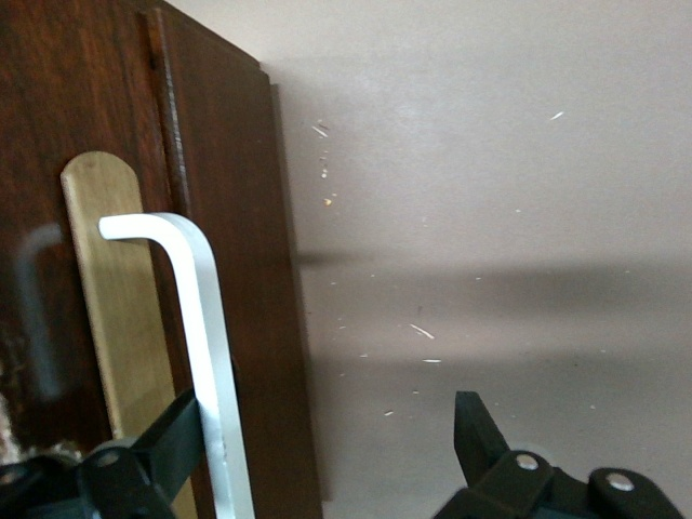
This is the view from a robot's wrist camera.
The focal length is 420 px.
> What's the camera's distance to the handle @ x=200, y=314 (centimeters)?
It's 13.3 cm away.
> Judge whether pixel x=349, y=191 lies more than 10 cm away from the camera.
Yes.
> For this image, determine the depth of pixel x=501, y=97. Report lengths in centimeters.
That's 23.8 cm.
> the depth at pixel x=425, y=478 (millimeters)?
About 294 mm from the camera.
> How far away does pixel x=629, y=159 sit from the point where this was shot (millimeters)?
Pixel x=629, y=159 sits about 228 mm away.
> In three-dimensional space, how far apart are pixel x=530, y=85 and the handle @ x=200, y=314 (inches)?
It's about 8.4 in.
